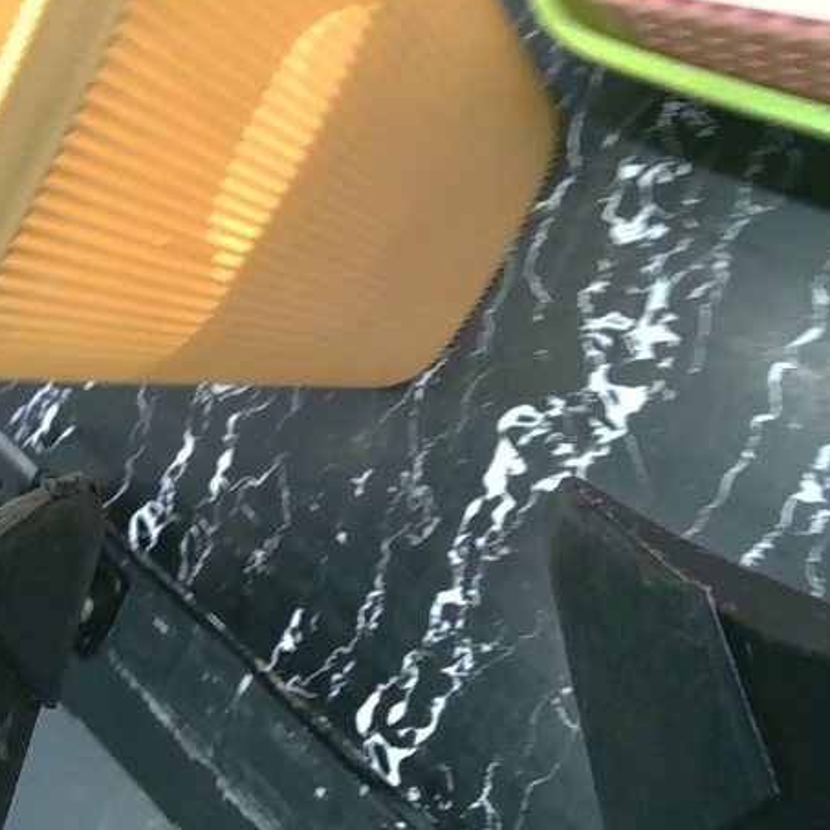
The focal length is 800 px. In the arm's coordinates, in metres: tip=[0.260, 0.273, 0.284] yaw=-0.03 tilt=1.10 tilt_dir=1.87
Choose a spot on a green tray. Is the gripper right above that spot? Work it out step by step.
Green tray: at (576, 22)
Where the gripper would land: (638, 497)
Gap right in the image ~ 0.005 m (measured parallel to the ground, though from here the point appears left of the landing spot)
Gap up in the image ~ 0.192 m
Image right, in the arm's axes = (cos(yaw), sin(yaw)) = (cos(-0.03), sin(-0.03)) = (1.000, -0.030)
Image up, in the arm's axes = (-sin(yaw), cos(yaw)) = (0.030, 1.000)
Move = gap right * image right + gap up * image up = 0.005 * (1.000, -0.030) + 0.192 * (0.030, 1.000) = (0.011, 0.192) m
Goal = tip + move = (0.260, 0.273) + (0.011, 0.192) = (0.271, 0.465) m
Distance to move = sqrt(0.011**2 + 0.192**2) = 0.192 m
Lined up (within 0.02 m)? 0.192 >= 0.02, so no
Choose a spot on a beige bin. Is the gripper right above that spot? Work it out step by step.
Beige bin: at (63, 165)
Where the gripper would land: (638, 497)
Gap right in the image ~ -0.061 m
Gap up in the image ~ 0.075 m
Image right, in the arm's axes = (cos(yaw), sin(yaw)) = (cos(-0.03), sin(-0.03)) = (1.000, -0.030)
Image up, in the arm's axes = (-sin(yaw), cos(yaw)) = (0.030, 1.000)
Move = gap right * image right + gap up * image up = -0.061 * (1.000, -0.030) + 0.075 * (0.030, 1.000) = (-0.059, 0.077) m
Goal = tip + move = (0.260, 0.273) + (-0.059, 0.077) = (0.201, 0.350) m
Distance to move = sqrt((-0.059)**2 + 0.077**2) = 0.097 m
Lined up (within 0.02 m)? 0.097 >= 0.02, so no
